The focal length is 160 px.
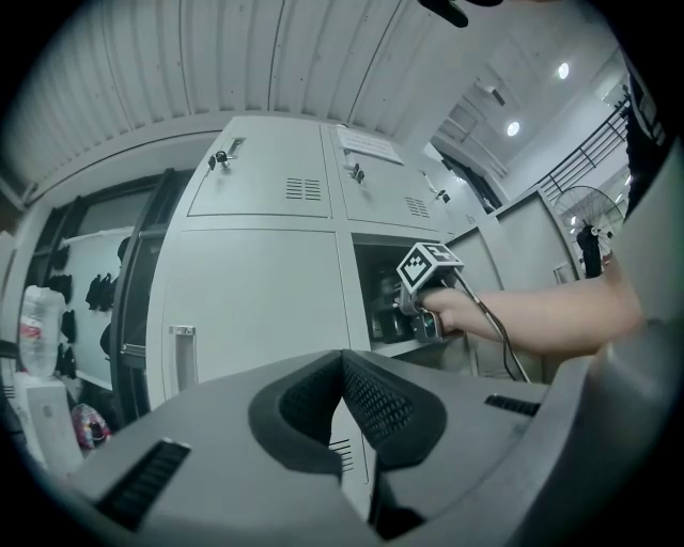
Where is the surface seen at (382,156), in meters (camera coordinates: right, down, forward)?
(0.130, -0.380, 0.455)

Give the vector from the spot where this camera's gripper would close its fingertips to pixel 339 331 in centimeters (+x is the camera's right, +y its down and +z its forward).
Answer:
(-1.2, 3.2, 11.3)

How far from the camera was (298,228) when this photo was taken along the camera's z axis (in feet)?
0.874

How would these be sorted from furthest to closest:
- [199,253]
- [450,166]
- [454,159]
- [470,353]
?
[454,159]
[450,166]
[470,353]
[199,253]

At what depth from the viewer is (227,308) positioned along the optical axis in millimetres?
190

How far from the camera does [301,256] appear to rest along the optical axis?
0.815 ft

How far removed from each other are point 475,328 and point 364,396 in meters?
0.237

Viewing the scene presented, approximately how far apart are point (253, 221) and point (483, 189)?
222.10 inches

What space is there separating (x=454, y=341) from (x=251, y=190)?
56.6 centimetres

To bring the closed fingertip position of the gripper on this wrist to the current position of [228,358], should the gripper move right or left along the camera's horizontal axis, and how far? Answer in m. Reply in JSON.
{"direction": "left", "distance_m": 0.155}

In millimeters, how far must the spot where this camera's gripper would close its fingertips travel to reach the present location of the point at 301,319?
123

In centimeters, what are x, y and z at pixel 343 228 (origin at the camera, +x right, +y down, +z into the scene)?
(0.3, -8.2, 29.4)

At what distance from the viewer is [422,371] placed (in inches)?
2.85

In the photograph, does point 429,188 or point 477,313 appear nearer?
point 477,313

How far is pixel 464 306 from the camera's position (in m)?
0.220

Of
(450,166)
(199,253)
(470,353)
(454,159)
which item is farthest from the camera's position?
(454,159)

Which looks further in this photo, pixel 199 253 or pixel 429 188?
pixel 429 188

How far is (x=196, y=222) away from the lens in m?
0.214

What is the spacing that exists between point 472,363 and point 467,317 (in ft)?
0.595

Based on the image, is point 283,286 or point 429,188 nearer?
point 283,286

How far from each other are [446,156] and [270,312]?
17.279 ft

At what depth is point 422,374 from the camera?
0.227 ft

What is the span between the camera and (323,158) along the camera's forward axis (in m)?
0.363

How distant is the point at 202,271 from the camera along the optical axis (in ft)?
0.638

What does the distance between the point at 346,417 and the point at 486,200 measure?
14.786 ft

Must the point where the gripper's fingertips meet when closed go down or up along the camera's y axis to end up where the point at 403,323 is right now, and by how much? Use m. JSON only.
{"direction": "down", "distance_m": 0.052}

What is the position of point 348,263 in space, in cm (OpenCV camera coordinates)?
(1.1, -1.5, 26.9)
